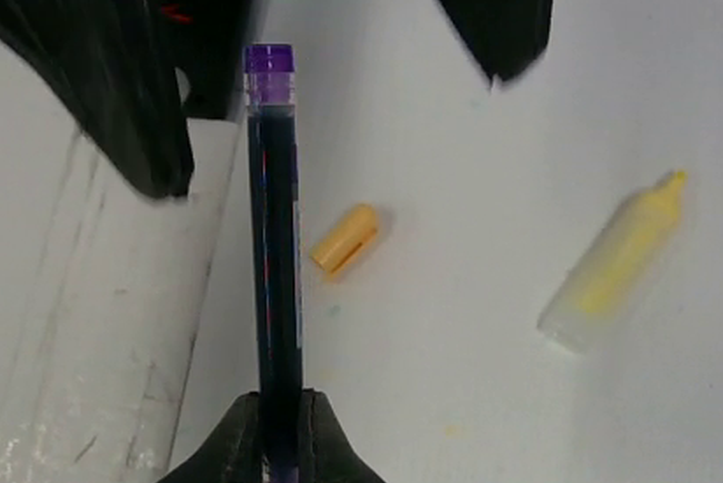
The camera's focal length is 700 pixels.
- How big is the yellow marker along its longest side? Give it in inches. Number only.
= 4.0
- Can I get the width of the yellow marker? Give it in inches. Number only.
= 1.1
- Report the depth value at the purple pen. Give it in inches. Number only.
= 5.2
